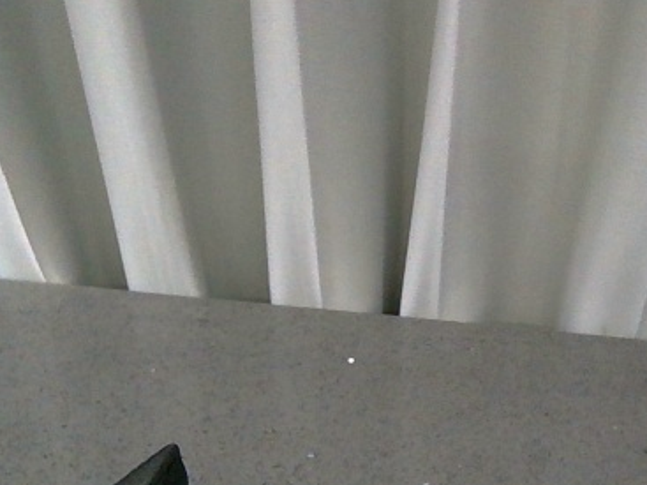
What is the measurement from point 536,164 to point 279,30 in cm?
24.3

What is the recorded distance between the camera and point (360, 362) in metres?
0.61

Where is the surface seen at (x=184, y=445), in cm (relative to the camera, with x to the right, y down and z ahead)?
(-10.2, 14.9, 51.8)

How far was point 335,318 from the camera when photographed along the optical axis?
0.68 metres

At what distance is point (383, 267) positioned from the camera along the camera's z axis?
0.67m

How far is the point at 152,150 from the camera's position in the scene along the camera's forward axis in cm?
64.2

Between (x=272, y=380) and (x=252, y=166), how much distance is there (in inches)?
7.74

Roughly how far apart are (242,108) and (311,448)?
301mm

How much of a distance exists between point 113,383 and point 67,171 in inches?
9.05

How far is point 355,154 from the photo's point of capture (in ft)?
2.00

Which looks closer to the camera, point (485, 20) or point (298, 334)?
point (485, 20)

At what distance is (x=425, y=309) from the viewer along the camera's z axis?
2.176ft

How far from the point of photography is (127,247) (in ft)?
2.33

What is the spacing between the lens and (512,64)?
1.835 feet

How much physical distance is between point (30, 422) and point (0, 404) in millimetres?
37

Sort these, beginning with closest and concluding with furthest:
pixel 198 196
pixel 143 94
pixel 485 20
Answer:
1. pixel 485 20
2. pixel 143 94
3. pixel 198 196

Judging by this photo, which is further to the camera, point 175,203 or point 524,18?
point 175,203

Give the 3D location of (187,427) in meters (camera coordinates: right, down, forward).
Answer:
(-0.102, 0.140, 0.535)

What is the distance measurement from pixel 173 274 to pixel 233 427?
220 mm

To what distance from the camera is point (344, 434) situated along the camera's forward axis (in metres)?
0.52

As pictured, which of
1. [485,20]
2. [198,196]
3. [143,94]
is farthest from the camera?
[198,196]

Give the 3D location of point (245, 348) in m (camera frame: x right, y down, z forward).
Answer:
(-0.068, 0.095, 0.632)

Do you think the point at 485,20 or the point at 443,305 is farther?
the point at 443,305
